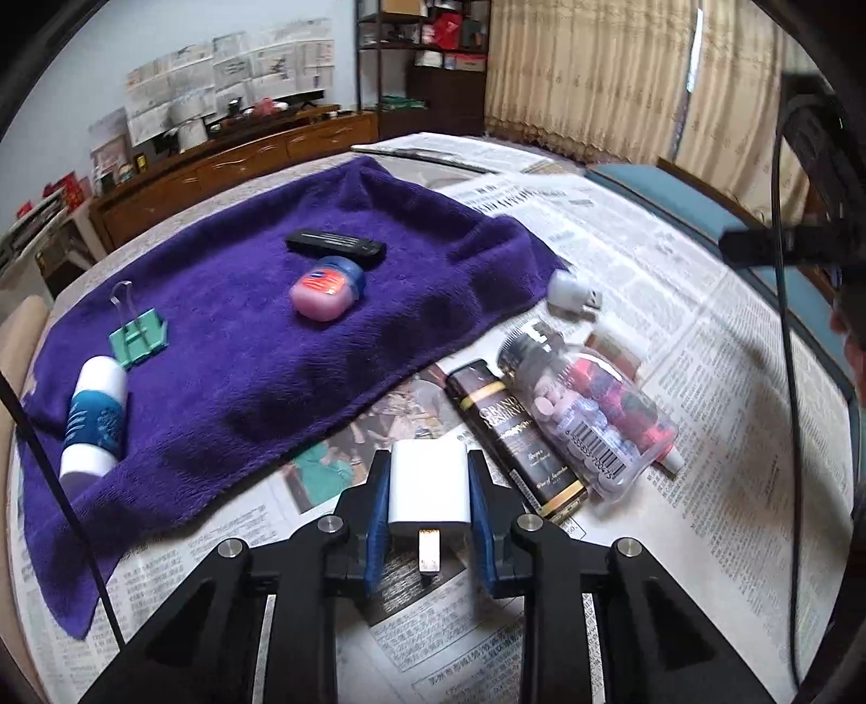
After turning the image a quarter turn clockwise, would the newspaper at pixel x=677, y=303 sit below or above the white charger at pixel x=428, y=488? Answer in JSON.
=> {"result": "below"}
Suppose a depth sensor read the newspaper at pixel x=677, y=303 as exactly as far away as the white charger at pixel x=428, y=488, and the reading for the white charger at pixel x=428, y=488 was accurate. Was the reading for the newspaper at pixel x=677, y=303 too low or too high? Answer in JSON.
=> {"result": "too low"}
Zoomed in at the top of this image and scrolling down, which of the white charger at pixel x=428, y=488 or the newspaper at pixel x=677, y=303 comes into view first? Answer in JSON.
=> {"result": "the newspaper"}
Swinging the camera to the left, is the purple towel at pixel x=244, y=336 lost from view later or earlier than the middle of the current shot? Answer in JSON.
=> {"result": "later"}
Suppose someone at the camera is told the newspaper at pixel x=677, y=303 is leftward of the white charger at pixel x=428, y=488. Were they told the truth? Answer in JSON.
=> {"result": "no"}
